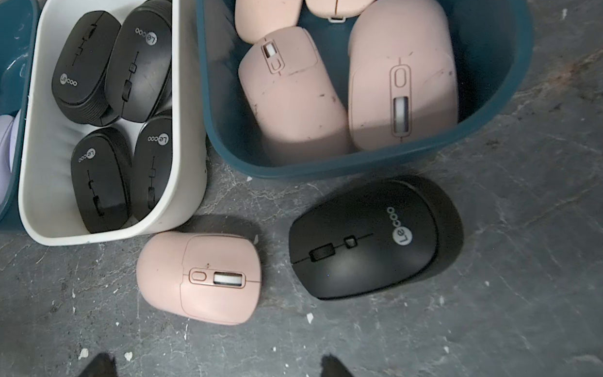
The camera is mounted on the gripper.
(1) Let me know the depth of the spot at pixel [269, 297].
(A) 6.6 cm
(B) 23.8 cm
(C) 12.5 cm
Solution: B
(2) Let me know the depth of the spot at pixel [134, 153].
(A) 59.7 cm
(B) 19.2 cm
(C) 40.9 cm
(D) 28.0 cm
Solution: D
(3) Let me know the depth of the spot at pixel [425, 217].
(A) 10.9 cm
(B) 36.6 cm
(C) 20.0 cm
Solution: C
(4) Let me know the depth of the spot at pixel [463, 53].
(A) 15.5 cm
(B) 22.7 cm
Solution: B
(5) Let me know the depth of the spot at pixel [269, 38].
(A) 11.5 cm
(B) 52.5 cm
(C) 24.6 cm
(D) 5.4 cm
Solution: C
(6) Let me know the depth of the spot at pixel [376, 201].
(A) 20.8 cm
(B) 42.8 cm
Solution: A
